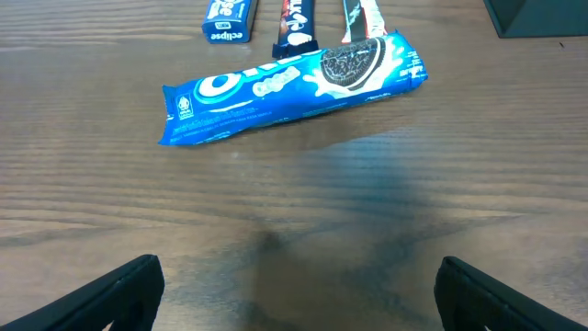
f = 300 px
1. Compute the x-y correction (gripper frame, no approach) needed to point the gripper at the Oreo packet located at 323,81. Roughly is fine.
2 cm right, 4 cm up
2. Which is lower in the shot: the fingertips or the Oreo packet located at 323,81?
the fingertips
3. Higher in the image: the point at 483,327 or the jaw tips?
the jaw tips
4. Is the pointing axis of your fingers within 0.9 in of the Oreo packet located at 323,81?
no
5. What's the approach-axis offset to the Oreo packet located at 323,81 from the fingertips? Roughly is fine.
roughly 13 cm
